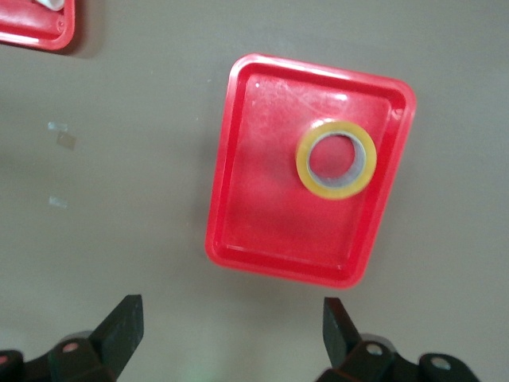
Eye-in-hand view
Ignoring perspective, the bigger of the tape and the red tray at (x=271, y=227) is the red tray.
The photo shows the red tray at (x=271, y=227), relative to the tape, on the left.
